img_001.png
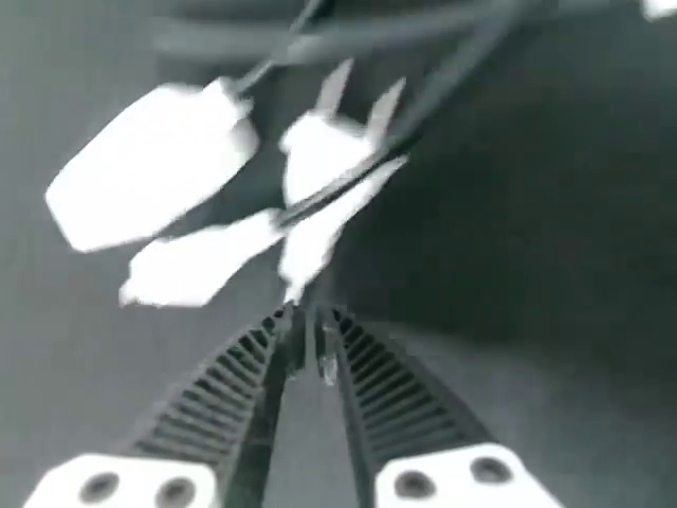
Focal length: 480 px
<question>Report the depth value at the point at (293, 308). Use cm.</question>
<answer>12.7</answer>
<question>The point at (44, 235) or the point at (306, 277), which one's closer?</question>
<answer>point at (306, 277)</answer>
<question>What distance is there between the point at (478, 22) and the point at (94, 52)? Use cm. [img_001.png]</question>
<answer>11.1</answer>
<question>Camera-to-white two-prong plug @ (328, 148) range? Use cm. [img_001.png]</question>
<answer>11.5</answer>
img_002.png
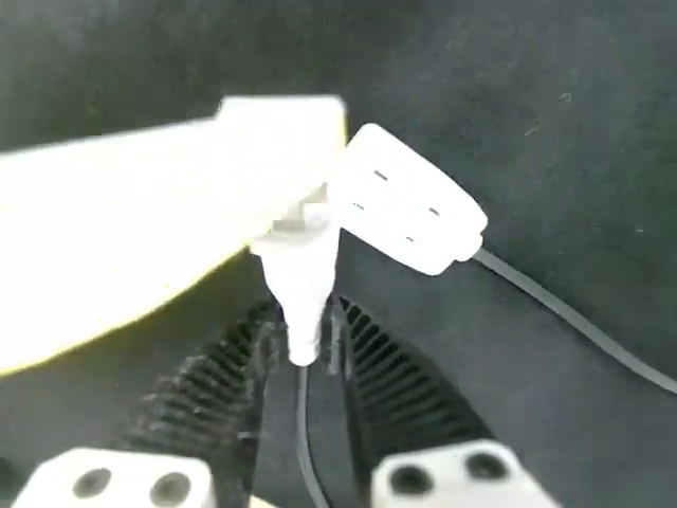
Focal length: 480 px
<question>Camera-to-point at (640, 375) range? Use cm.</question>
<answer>19.4</answer>
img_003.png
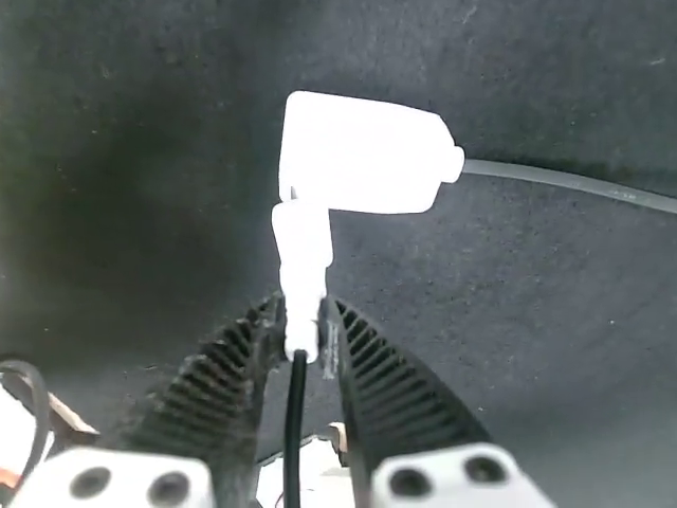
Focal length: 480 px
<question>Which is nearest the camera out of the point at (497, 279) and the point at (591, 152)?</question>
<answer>point at (591, 152)</answer>
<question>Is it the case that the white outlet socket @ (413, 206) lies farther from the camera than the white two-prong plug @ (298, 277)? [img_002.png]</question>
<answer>yes</answer>
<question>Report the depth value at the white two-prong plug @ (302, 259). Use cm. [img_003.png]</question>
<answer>13.0</answer>
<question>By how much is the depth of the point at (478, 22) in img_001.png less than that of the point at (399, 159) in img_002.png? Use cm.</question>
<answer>5.4</answer>
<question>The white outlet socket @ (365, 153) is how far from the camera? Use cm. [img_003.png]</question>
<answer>13.8</answer>
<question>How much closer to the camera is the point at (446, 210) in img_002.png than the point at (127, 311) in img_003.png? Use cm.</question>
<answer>5.6</answer>
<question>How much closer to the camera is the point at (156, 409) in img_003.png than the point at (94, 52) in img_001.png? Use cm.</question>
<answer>5.4</answer>
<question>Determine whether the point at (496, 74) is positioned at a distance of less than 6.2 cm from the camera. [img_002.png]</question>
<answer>no</answer>
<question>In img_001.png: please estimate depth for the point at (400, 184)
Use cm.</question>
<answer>10.9</answer>
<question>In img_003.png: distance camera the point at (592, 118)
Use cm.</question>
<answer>14.7</answer>
